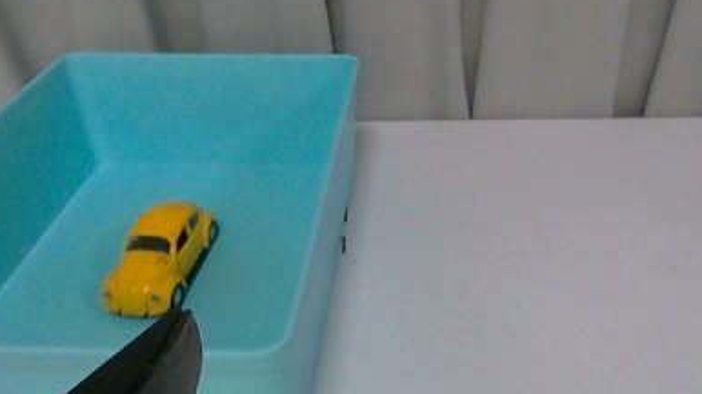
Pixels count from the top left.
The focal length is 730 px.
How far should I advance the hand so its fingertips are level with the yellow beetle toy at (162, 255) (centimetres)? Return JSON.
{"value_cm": 28.0}
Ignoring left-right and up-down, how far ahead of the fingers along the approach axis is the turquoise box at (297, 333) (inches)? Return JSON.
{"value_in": 6.3}
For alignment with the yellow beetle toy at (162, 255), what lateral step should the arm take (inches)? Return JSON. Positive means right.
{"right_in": -6.4}
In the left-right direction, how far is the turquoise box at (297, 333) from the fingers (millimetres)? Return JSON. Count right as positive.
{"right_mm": -60}
